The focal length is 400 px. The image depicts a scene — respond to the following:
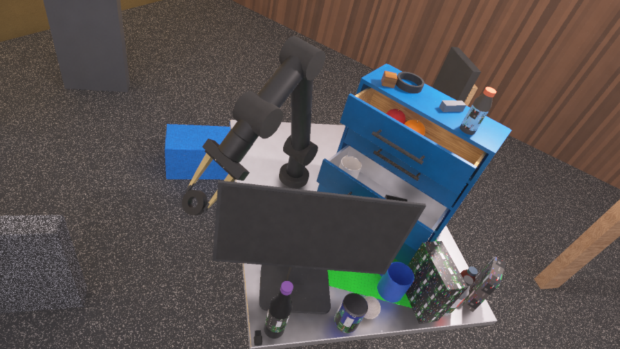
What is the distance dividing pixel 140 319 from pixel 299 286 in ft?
3.312

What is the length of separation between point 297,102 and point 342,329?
699 millimetres

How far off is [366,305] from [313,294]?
0.596 ft

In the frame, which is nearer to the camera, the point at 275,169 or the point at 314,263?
the point at 314,263

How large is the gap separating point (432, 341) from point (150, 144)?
2.104m

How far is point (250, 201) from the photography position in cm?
96.8

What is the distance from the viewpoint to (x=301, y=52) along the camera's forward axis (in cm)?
110.9

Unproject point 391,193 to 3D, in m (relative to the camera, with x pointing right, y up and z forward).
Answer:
(0.297, -0.069, 1.461)

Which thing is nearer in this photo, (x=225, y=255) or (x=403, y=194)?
(x=225, y=255)

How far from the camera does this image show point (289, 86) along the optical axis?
109.1 cm

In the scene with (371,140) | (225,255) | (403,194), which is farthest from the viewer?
(403,194)

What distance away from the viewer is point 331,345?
195.0 cm

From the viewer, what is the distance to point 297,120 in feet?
4.361

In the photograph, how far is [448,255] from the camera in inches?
47.63

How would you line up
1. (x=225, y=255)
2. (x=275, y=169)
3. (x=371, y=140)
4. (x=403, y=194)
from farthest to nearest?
(x=275, y=169) > (x=403, y=194) > (x=371, y=140) > (x=225, y=255)

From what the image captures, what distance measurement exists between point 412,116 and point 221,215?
0.704 meters

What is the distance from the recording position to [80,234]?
6.894ft

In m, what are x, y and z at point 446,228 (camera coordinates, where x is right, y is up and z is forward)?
(0.542, -0.215, 1.588)

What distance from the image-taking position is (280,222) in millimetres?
1029

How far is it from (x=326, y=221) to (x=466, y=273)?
1.945 ft

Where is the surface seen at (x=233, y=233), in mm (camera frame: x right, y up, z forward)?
(-201, -155, 1052)

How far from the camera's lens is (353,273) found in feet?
4.409

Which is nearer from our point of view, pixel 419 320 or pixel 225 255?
pixel 225 255
